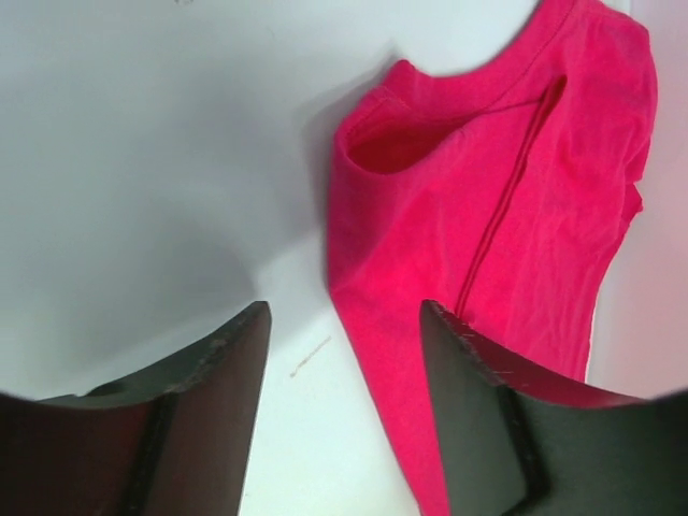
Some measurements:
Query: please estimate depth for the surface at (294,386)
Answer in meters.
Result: 0.180 meters
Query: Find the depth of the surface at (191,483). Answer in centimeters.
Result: 7.6 centimeters
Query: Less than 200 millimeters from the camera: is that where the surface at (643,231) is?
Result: Nope
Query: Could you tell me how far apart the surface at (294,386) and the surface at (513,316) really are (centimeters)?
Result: 22.0 centimeters
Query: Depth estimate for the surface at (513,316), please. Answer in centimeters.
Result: 33.5 centimeters
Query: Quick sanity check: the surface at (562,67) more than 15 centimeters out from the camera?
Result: Yep
